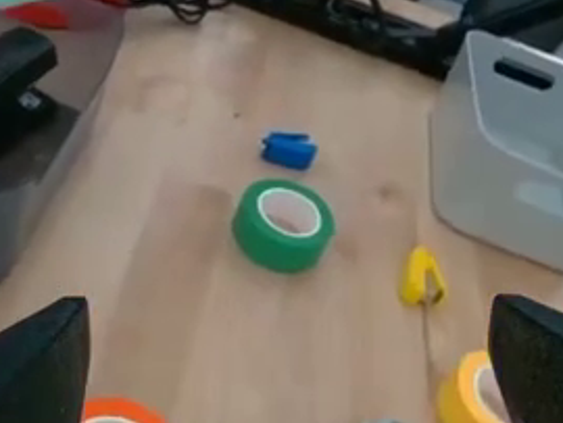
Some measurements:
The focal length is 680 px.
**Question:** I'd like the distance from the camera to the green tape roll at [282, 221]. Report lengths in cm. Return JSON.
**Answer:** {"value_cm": 43.3}

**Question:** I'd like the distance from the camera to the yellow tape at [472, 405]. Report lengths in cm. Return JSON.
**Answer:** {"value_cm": 36.2}

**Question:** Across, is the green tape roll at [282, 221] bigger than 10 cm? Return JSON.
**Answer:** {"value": false}

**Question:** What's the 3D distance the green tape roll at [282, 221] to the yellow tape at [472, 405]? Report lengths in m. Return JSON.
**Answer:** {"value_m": 0.154}

